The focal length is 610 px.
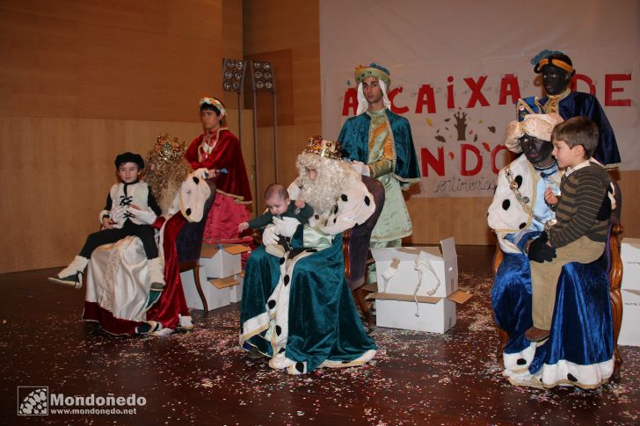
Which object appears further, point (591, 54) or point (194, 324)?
point (591, 54)

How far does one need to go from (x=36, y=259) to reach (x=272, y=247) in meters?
4.68

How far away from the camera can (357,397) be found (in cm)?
307

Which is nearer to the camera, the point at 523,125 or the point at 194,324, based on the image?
the point at 523,125

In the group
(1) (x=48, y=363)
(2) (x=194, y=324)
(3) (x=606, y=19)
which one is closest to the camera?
(1) (x=48, y=363)

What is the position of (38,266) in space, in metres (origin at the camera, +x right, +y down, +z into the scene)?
(-3.35, 0.64, 7.30)

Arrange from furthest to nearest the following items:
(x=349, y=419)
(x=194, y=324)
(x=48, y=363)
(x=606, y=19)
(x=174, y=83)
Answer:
(x=174, y=83), (x=606, y=19), (x=194, y=324), (x=48, y=363), (x=349, y=419)

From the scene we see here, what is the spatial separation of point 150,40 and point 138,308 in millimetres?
4884

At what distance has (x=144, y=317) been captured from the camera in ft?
14.3

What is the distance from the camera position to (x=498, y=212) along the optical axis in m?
3.34

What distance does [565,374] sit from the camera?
2.98 meters

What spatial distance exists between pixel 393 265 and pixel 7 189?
4968mm

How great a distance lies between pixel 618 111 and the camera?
7.04 metres

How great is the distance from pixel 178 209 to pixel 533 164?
265cm

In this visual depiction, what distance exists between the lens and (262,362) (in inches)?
146

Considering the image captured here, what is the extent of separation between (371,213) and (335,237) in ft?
1.04

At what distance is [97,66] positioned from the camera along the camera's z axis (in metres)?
7.62

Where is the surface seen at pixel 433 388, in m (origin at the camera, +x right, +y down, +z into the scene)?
(0.58, 0.90, 3.15)

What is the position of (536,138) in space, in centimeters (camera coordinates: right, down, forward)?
(113, -39, 319)

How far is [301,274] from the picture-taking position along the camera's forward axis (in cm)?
355

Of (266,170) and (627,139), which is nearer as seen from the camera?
(627,139)

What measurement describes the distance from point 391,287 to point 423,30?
4.81 metres

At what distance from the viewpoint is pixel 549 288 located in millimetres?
3051
